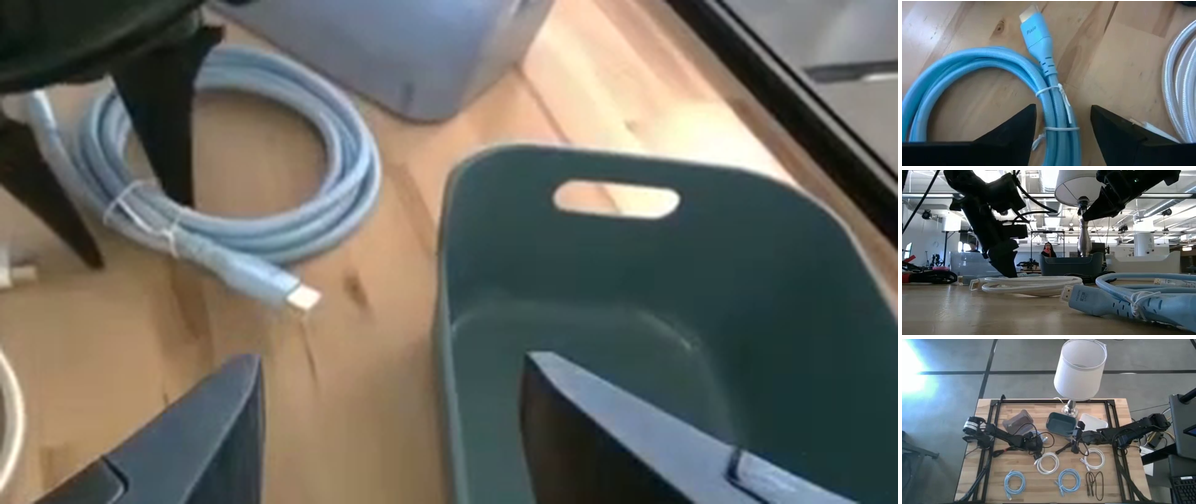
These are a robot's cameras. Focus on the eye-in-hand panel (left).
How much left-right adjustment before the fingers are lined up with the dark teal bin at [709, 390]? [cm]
right 14 cm

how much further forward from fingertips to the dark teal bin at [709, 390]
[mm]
approx. 183 mm

